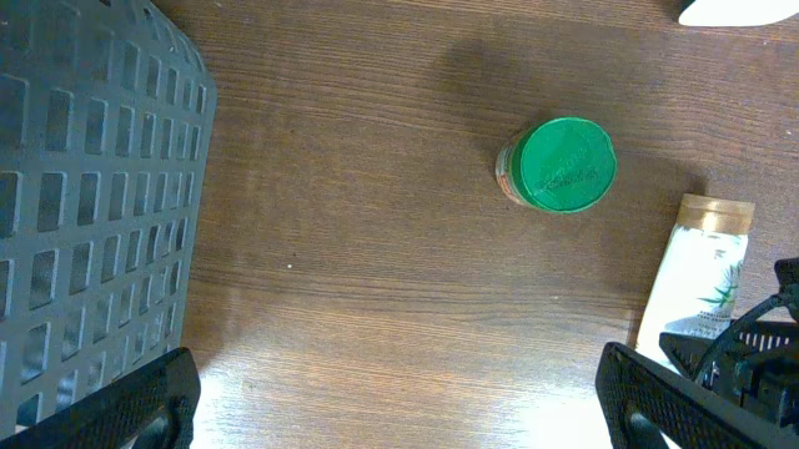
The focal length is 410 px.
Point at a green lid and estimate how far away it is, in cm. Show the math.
Position in the image: (564, 157)
Edges: (518, 189), (611, 143)
Span in the image = sqrt((611 - 518)^2 + (189 - 143)^2) = 104 px
Actual span ≈ 6.9 cm
Depth = focal length * actual span / span in the image = 410 * 6.9 / 104 = 27.2 cm
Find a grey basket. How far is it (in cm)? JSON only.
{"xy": [109, 89], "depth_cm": 20.9}
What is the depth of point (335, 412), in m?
0.387
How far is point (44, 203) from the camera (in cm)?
18.2
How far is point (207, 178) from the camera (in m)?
0.367
